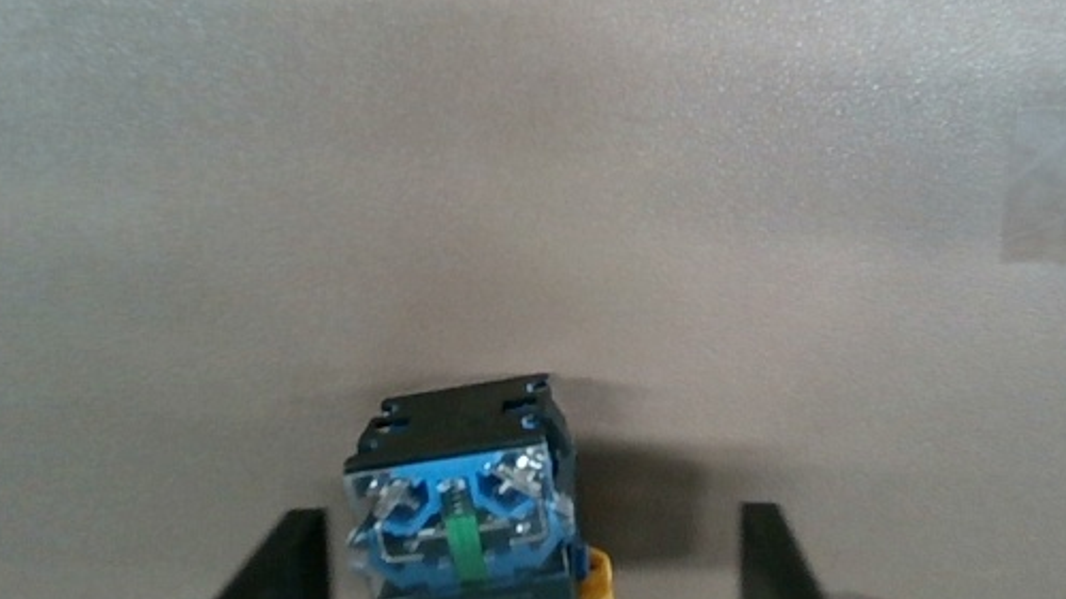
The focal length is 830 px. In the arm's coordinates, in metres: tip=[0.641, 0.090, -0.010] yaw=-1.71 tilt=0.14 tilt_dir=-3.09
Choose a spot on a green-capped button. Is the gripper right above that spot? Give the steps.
Green-capped button: pixel (457, 521)
Going straight down, the gripper lands at: (536, 534)
Error right in the picture: about -0.011 m
Error up in the picture: about 0.020 m
Picture right, in the arm's axes = (cos(yaw), sin(yaw)) = (cos(-1.71), sin(-1.71)) = (-0.139, -0.990)
Picture up, in the arm's axes = (-sin(yaw), cos(yaw)) = (0.990, -0.139)
Move = error right * picture right + error up * picture up = -0.011 * (-0.139, -0.990) + 0.020 * (0.990, -0.139) = (0.021, 0.008) m
Target = tip + move = (0.641, 0.090) + (0.021, 0.008) = (0.662, 0.098) m
Length of the move = sqrt(0.021^2 + 0.008^2) = 0.022 m
Lined up (within 0.02 m)? 0.022 >= 0.02, so no
